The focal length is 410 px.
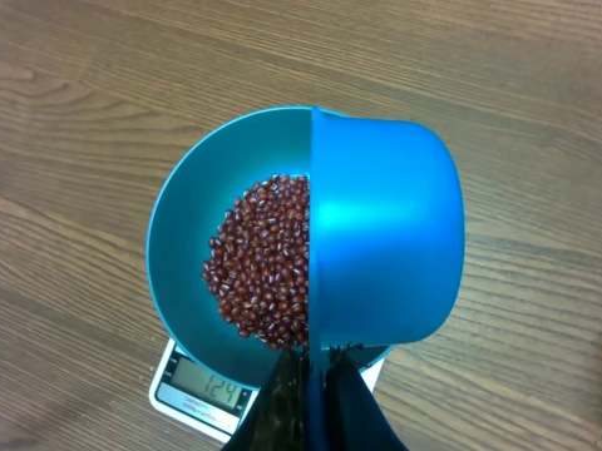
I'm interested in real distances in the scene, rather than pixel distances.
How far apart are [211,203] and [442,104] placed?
21.9 cm

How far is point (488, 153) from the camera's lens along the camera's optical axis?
0.337 meters

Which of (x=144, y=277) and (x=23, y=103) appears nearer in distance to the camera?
(x=144, y=277)

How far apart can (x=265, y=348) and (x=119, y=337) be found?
14.8cm

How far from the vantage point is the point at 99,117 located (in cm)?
39.0

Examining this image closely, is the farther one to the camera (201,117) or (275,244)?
(201,117)

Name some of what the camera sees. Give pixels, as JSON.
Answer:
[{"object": "blue scoop", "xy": [386, 226]}]

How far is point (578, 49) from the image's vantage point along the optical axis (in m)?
0.349

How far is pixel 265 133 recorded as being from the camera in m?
0.272

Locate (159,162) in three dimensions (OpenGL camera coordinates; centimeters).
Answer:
(-12.5, 5.7, -37.1)

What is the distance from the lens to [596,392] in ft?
0.932

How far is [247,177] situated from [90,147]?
0.179m

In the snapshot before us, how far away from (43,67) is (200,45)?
0.518 ft

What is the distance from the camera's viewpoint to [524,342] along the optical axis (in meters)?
0.298

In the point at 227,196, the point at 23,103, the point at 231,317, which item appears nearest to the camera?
the point at 231,317

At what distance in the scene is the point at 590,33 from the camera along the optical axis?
352mm

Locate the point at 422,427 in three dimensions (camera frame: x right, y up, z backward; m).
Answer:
(0.089, -0.149, -0.294)

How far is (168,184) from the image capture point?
9.92 inches
